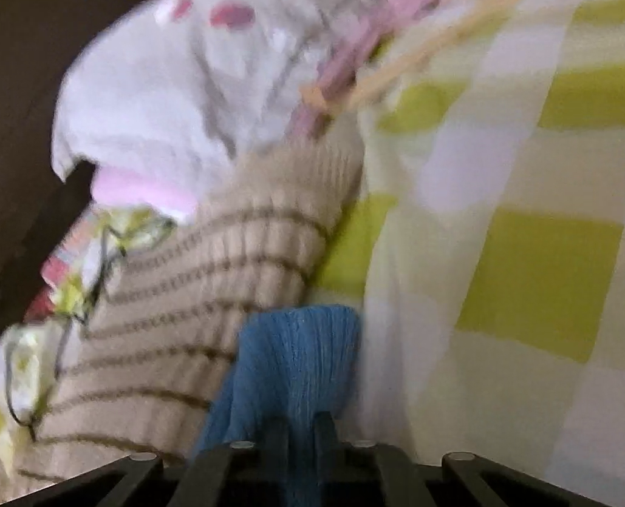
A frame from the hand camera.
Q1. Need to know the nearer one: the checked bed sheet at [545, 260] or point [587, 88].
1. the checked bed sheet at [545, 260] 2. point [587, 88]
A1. 1

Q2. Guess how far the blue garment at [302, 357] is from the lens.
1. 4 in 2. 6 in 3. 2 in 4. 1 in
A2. 2

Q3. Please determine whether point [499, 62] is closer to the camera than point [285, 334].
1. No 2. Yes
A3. 1

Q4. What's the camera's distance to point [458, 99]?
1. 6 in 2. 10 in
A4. 2

